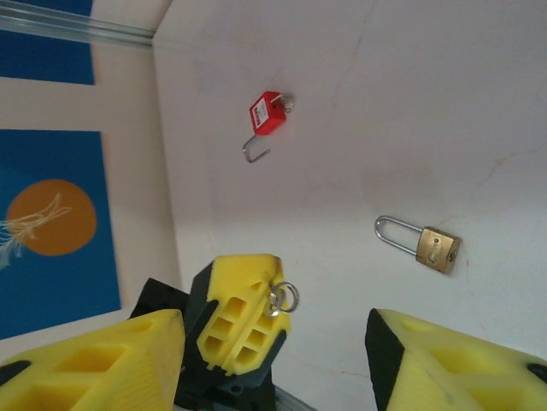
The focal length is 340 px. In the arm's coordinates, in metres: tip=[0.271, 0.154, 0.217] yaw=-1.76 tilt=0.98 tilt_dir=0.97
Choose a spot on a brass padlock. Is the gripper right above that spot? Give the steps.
Brass padlock: at (438, 248)
Where the gripper would land: (534, 234)
Offset right in the picture ≈ -0.056 m
Offset up in the picture ≈ -0.020 m
Picture right, in the arm's axes = (cos(yaw), sin(yaw)) = (cos(-1.76), sin(-1.76)) = (-0.188, -0.982)
Picture up, in the arm's axes = (-sin(yaw), cos(yaw)) = (0.982, -0.188)
Move = offset right × picture right + offset up × picture up = -0.056 × (-0.188, -0.982) + (-0.020) × (0.982, -0.188) = (-0.009, 0.059) m
Goal = tip + move = (0.271, 0.154) + (-0.009, 0.059) = (0.262, 0.213) m
Distance to move = √((-0.009)² + 0.059²) = 0.060 m
Lined up (within 0.02 m)? 0.060 ≥ 0.02, so no
